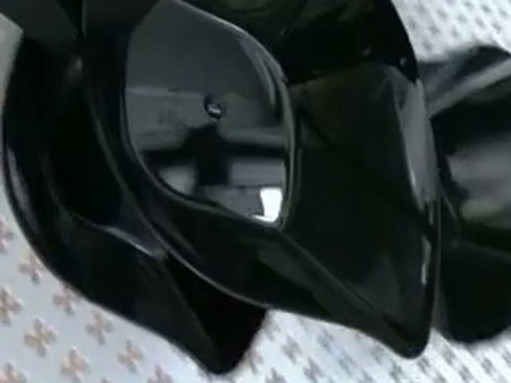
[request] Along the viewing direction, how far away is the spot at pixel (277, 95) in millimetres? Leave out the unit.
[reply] 132
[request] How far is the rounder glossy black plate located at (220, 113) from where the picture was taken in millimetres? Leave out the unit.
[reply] 123
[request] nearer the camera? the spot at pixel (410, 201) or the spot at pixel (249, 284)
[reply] spot at pixel (249, 284)
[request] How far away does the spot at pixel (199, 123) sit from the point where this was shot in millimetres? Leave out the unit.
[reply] 119
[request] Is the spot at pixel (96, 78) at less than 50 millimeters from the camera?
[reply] No.
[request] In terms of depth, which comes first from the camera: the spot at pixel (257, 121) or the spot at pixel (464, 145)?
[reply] spot at pixel (257, 121)
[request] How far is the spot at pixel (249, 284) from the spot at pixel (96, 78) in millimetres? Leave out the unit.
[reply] 47
